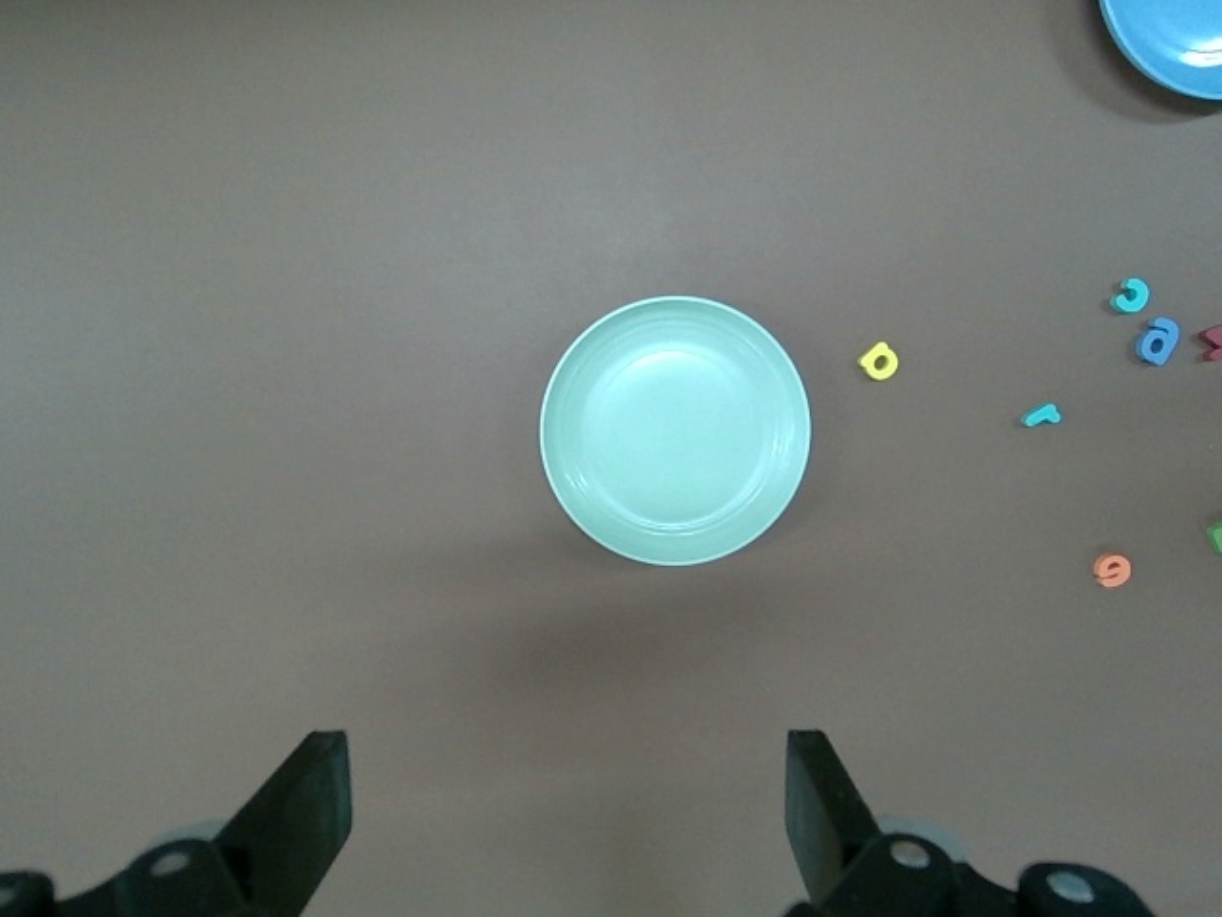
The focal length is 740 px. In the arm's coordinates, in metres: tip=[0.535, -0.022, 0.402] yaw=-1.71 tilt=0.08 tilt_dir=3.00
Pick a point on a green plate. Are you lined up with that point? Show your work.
Green plate: pixel (676, 432)
Where the gripper would land: (603, 458)
Offset right in the picture ≈ 0.056 m
Offset up in the picture ≈ 0.019 m
Picture right, in the arm's axes = (cos(yaw), sin(yaw)) = (cos(-1.71), sin(-1.71)) = (-0.139, -0.990)
Picture up, in the arm's axes = (-sin(yaw), cos(yaw)) = (0.990, -0.139)
Move = offset right × picture right + offset up × picture up = 0.056 × (-0.139, -0.990) + 0.019 × (0.990, -0.139) = (0.011, -0.058) m
New position = tip + move = (0.535, -0.022) + (0.011, -0.058) = (0.546, -0.080) m
Length of the move = √(0.011² + (-0.058)²) = 0.059 m
Lined up (within 0.02 m)? 0.059 ≥ 0.02, so no
